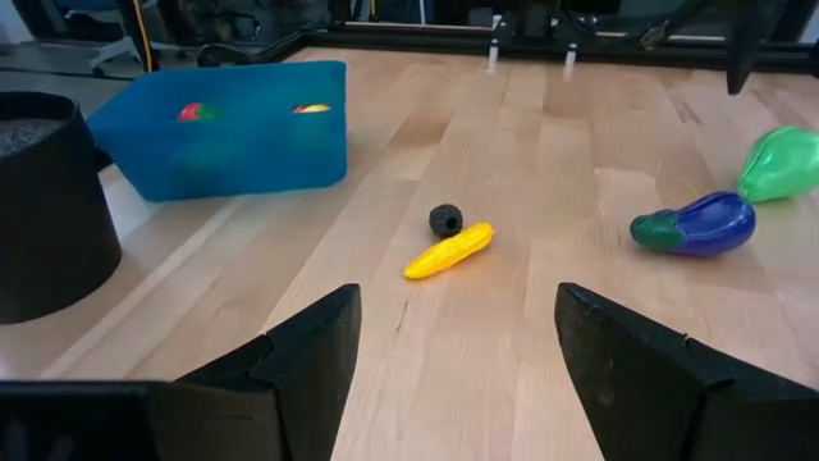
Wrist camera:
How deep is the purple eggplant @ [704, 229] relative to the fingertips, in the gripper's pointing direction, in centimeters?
Still 13.7 cm.
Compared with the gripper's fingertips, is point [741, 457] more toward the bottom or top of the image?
Point [741, 457] is closer to the bottom edge than the gripper's fingertips.
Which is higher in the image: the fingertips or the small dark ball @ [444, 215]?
In the image, the small dark ball @ [444, 215] appears higher than the fingertips.
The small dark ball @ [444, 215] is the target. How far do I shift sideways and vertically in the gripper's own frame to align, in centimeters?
You'd move 1.0 cm to the right and 2.6 cm down.
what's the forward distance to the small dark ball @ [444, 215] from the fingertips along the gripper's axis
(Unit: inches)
Approx. 6.5 in.
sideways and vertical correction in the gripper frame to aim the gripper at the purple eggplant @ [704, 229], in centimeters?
The alignment correction needed for the purple eggplant @ [704, 229] in the gripper's own frame is 16.4 cm to the right and 2.6 cm down.
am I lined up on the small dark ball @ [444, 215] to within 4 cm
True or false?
True.
